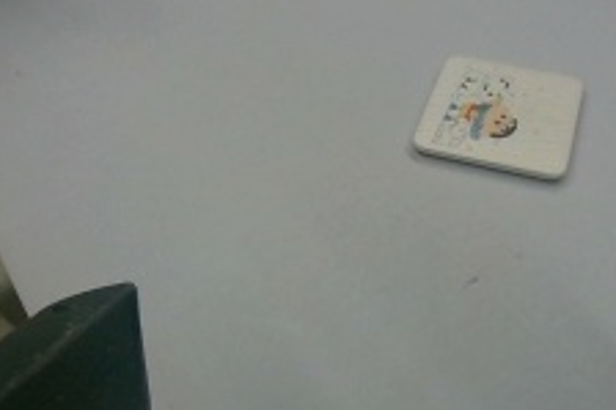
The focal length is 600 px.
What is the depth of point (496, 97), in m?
0.24
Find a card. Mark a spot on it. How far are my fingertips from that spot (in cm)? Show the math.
Where the fingertips would meet: pixel (427, 311), depth ≈ 11.2 cm
Card: pixel (501, 111), depth ≈ 23.2 cm
Forward = object depth - fingertip depth = 23.2 - 11.2 = 12.0 cm
Right of the fingertips ≈ 3.9 cm
Down from the fingertips ≈ -6.9 cm
Straight-line distance = √(forward² + right² + down²) = √(12.0² + 3.9² + (-6.9)²) = 14.4 cm
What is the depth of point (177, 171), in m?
0.23
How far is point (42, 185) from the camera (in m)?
0.22
